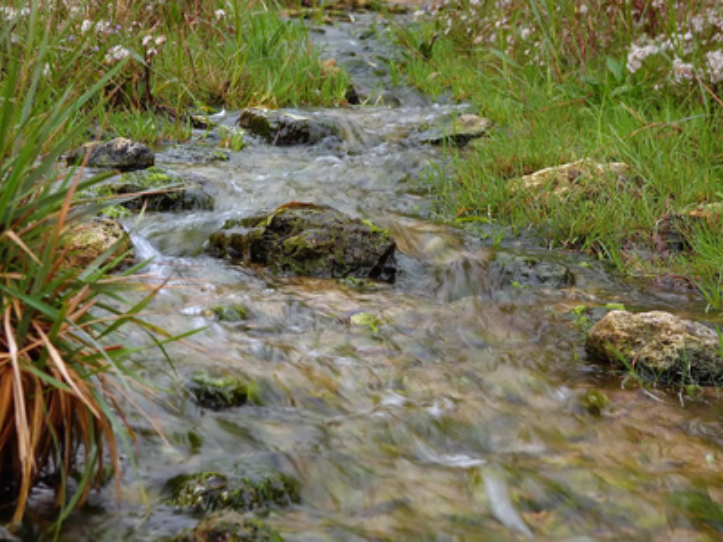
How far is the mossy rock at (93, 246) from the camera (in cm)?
392.2
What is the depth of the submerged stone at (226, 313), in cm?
356.8
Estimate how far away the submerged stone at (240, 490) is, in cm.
220.1
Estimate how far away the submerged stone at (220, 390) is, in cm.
271.9
